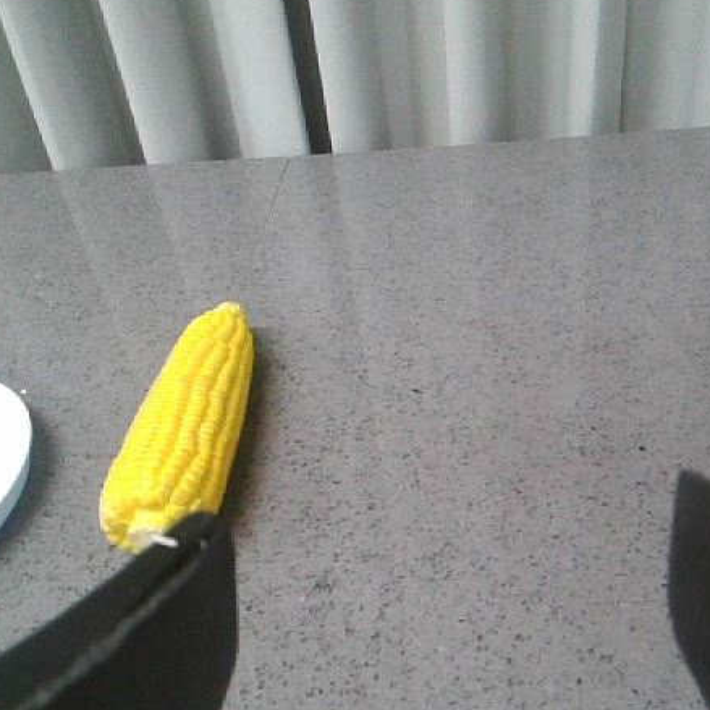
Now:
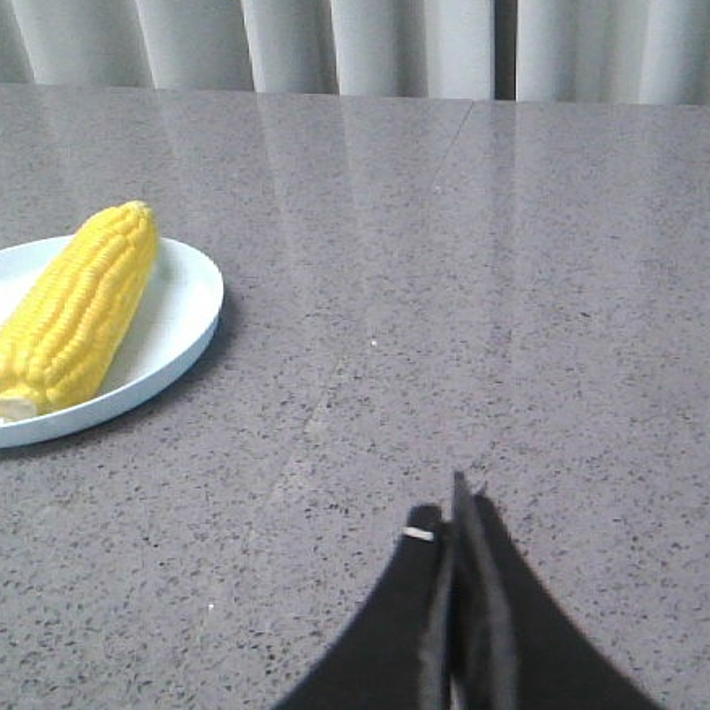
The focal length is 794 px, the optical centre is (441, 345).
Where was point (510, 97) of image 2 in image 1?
[325, 150]
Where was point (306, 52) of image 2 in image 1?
[104, 124]
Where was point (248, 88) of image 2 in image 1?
[43, 167]
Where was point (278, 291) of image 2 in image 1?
[97, 412]
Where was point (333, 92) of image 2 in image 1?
[139, 163]
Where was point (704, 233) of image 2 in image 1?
[522, 283]
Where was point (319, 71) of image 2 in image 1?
[119, 139]
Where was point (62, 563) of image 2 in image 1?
out of view
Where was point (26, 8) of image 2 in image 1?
out of view
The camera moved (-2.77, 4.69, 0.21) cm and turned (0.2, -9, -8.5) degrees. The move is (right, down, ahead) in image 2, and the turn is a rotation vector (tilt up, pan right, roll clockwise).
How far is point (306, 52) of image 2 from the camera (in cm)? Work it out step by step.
Match in image 1: (104, 124)
Lens distortion: small
Corrected for the turn = (104, 124) rotated by (-0.2, 9, 8.5) degrees = (276, 101)
Parallax in y = 101 - 52 = 49 px
Pixels from centre = 101 - 345 = -244 px
Depth = (focal length * move down - pixels from centre * move ahead) / parallax = (794 * 4.69 - (-244) * 0.21) / 49 = (3723.86 - (-51.24)) / 49 = 3775.1 / 49 = 77.0 cm
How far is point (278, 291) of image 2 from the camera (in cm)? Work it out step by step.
Match in image 1: (97, 412)
Lens distortion: small
Corrected for the turn = (97, 412) rotated by (-0.2, 9, 8.5) degrees = (230, 371)
Parallax in y = 371 - 291 = 80 px
Pixels from centre = 371 - 345 = 26 px
Depth = (focal length * move down - pixels from centre * move ahead) / parallax = (794 * 4.69 - 26 * 0.21) / 80 = (3723.86 - 5.46) / 80 = 3718.4 / 80 = 46.5 cm
